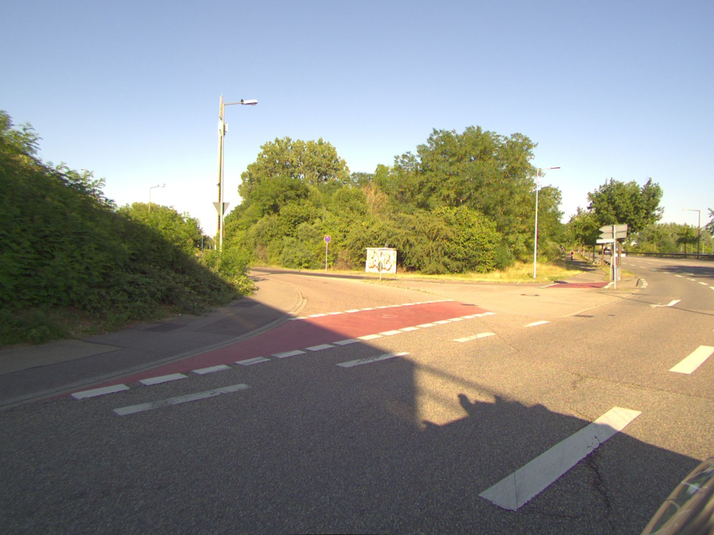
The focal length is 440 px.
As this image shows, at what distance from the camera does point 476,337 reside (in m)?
8.76

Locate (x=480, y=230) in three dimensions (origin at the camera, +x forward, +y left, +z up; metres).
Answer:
(37.06, -10.19, 2.98)

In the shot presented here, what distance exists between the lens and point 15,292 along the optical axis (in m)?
7.24

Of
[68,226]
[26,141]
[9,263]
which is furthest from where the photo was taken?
[26,141]

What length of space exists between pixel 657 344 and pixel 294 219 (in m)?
39.6

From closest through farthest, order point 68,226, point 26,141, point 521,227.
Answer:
point 68,226, point 26,141, point 521,227

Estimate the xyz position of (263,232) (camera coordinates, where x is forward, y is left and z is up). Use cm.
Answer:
(4661, 992, 353)

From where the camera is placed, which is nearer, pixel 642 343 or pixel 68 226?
pixel 642 343

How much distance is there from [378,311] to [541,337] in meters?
4.35

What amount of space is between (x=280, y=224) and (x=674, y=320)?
1498 inches

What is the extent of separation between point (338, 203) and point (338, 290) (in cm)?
2843

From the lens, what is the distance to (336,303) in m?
13.7

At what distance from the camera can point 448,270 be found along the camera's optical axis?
123 ft

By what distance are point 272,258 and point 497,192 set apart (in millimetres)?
22323

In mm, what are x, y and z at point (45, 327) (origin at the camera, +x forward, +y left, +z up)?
(6910, 4988, -927)

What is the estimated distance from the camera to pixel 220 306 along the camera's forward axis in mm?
12013

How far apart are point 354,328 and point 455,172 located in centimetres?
4667

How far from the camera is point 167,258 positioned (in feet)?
40.8

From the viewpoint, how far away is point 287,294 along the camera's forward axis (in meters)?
15.4

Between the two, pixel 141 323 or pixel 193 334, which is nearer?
pixel 193 334

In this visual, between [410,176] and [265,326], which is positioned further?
[410,176]

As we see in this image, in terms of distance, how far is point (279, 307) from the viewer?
12275mm

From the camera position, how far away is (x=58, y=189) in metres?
9.95
